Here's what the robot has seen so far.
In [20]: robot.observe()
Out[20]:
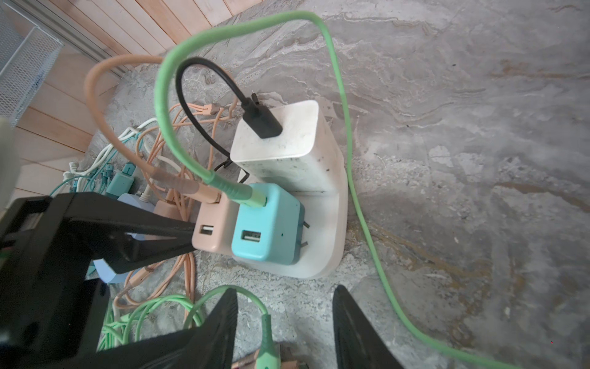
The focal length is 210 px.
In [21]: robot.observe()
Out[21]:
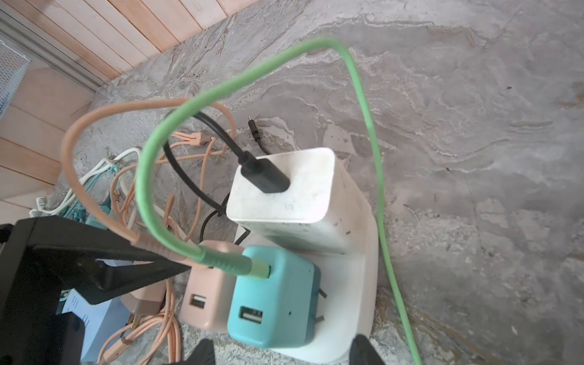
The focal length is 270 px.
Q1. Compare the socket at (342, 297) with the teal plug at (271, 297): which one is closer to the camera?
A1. The teal plug is closer to the camera.

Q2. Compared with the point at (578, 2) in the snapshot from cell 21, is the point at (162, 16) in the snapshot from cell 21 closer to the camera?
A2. No

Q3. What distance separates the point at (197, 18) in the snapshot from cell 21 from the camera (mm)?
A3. Roughly 477 mm.

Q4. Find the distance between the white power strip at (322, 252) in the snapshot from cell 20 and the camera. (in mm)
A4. Approximately 130 mm.

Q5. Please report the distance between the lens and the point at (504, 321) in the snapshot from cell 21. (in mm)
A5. Approximately 131 mm.

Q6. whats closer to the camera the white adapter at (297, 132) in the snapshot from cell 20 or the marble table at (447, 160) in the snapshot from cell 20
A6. That would be the white adapter.

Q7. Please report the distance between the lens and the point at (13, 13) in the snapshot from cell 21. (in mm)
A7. About 555 mm.

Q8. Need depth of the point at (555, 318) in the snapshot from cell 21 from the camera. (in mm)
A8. The point at (555, 318) in the snapshot from cell 21 sits about 124 mm away.

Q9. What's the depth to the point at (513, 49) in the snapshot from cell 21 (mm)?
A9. The point at (513, 49) in the snapshot from cell 21 sits about 179 mm away.

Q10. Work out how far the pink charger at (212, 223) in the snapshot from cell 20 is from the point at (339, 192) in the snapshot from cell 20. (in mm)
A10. It comes to 83 mm.

